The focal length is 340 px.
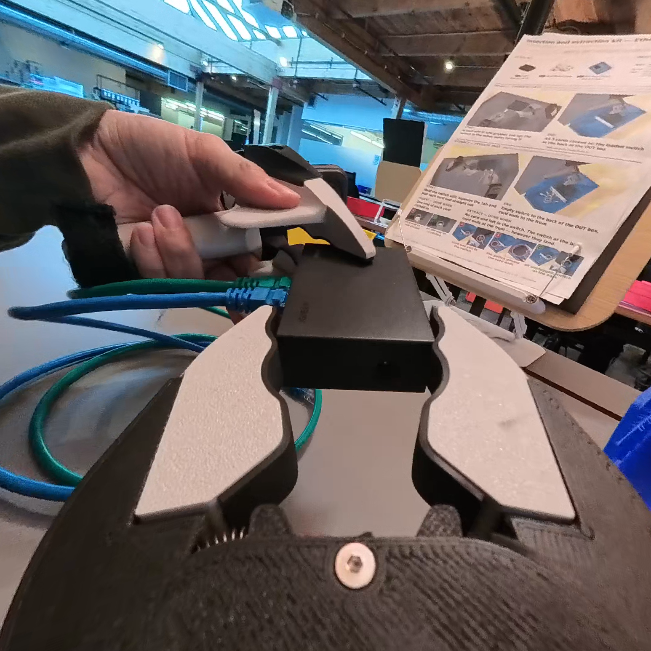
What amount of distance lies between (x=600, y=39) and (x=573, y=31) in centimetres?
567.7

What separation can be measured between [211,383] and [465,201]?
1.682 feet

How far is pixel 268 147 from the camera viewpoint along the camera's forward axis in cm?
19.5

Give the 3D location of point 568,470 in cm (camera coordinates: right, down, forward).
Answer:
(4.8, 2.9, 6.3)

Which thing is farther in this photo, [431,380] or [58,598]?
[431,380]

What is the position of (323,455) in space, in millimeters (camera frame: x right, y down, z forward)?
(0, 89, 230)

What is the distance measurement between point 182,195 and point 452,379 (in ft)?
0.59

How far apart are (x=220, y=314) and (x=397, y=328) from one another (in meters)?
0.31

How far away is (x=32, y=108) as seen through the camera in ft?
0.58

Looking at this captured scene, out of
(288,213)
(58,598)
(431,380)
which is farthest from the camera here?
(288,213)

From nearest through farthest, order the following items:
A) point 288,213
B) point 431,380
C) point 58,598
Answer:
point 58,598 < point 431,380 < point 288,213

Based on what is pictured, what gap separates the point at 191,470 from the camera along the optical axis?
6.9 cm

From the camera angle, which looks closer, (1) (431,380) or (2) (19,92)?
(1) (431,380)

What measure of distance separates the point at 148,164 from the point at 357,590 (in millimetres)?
207

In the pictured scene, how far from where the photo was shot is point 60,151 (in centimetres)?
17.7

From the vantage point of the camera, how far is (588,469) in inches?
2.48

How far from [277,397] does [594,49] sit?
732 mm

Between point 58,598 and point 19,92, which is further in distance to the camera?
point 19,92

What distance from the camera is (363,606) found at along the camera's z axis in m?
0.04

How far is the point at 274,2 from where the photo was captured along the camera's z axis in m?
4.43

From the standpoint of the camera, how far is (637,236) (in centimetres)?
36.2

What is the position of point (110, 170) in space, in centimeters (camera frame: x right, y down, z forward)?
(-11.1, -8.0, 18.9)

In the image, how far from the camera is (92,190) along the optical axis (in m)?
0.19
